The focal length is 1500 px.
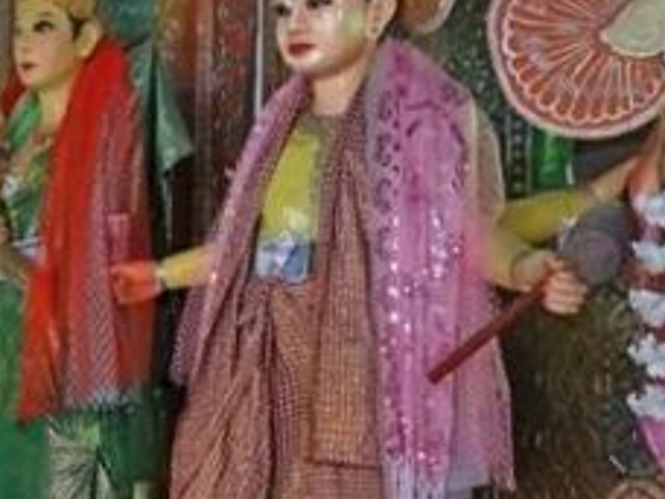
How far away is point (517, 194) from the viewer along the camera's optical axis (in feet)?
9.09

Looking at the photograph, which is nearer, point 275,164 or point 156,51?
point 275,164

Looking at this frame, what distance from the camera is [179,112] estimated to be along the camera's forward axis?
3029 mm

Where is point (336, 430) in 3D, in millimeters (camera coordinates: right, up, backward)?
(6, -278, -2315)

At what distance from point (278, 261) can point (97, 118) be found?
55cm

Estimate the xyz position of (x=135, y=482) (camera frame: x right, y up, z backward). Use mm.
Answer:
(-366, -433, -2766)

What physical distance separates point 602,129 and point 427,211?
287 millimetres

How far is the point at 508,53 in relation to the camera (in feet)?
7.57

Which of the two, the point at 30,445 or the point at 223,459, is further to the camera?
the point at 30,445

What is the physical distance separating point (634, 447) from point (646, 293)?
2.32 ft

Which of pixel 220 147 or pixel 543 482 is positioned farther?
pixel 220 147

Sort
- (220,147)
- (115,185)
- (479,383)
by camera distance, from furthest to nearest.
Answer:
(220,147) → (115,185) → (479,383)

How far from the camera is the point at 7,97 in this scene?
3132mm

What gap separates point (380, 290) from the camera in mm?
2315

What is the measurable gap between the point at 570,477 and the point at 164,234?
0.91 m

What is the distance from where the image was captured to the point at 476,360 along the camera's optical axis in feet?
7.55

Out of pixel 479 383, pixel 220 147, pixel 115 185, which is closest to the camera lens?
pixel 479 383

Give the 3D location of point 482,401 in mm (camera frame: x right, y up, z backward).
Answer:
(227, -230, -2303)

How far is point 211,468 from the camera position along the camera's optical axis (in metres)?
2.35

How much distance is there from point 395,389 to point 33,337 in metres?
0.74

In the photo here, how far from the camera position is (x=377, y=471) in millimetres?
2354

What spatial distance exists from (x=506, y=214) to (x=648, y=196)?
1.10 ft

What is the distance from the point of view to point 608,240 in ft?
6.55
